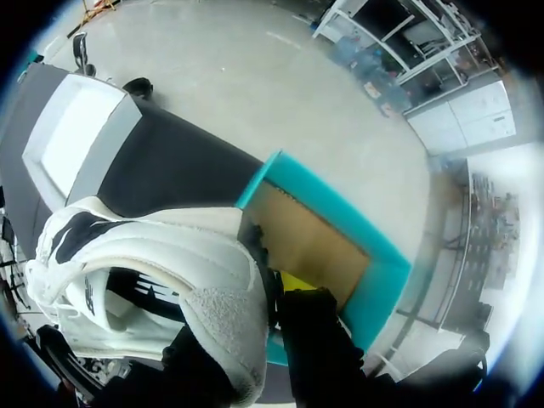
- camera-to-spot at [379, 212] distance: 1.46m
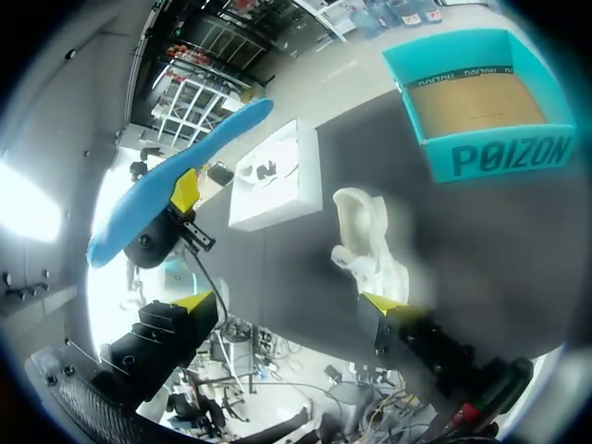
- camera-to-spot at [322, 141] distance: 0.58m
